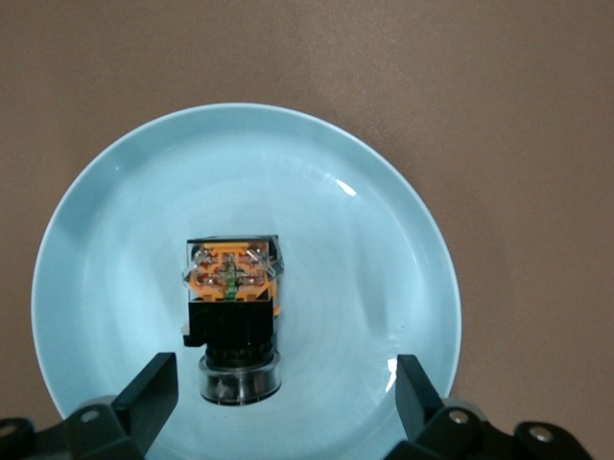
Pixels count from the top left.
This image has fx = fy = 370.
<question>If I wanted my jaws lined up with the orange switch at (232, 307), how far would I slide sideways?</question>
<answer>0.8 in left.</answer>
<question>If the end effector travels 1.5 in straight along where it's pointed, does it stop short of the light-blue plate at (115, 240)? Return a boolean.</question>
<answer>false</answer>
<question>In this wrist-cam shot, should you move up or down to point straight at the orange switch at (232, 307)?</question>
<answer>Move the hand up.</answer>
